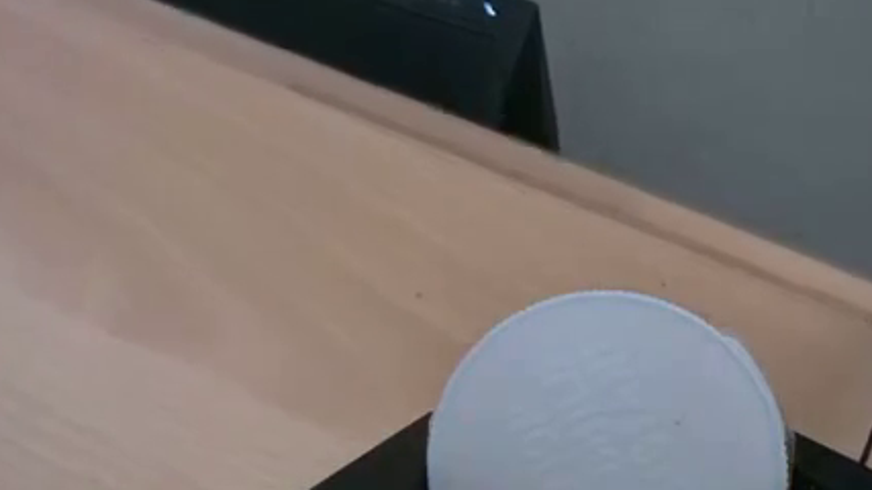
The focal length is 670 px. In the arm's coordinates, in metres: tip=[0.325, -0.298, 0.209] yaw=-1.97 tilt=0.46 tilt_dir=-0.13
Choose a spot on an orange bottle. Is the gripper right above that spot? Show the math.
Orange bottle: at (607, 470)
Where the gripper would land: (601, 437)
Gap right in the image ≈ 0.002 m
Gap up in the image ≈ -0.001 m
Image right, in the arm's axes = (cos(yaw), sin(yaw)) = (cos(-1.97), sin(-1.97)) = (-0.389, -0.921)
Image up, in the arm's axes = (-sin(yaw), cos(yaw)) = (0.921, -0.389)
Move = gap right × image right + gap up × image up = 0.002 × (-0.389, -0.921) + (-0.001) × (0.921, -0.389) = (-0.002, -0.001) m
New position = tip + move = (0.325, -0.298) + (-0.002, -0.001) = (0.323, -0.299) m
Length of the move = √((-0.002)² + (-0.001)²) = 0.002 m
Lined up (within 0.02 m)? 0.002 < 0.02, so yes
